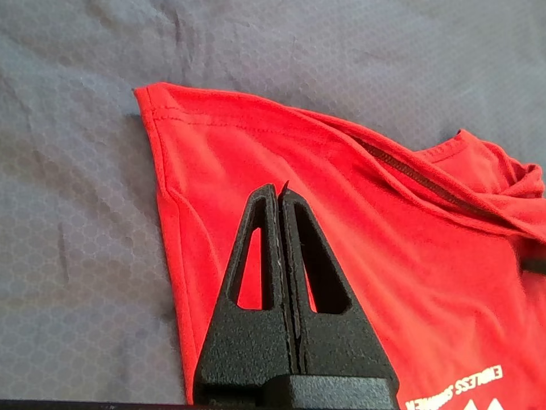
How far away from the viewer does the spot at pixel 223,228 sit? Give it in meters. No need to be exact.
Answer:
About 0.22 meters from the camera.
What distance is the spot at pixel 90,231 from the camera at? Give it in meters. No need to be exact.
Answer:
Looks like 0.19 meters.
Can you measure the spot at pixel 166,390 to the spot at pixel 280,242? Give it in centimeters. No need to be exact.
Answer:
Estimated: 14 centimeters.
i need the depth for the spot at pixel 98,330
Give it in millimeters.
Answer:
That's 183 millimeters.
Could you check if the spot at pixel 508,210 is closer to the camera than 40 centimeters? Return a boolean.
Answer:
true
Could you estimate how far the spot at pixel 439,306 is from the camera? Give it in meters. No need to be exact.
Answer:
Somewhere near 0.31 meters.
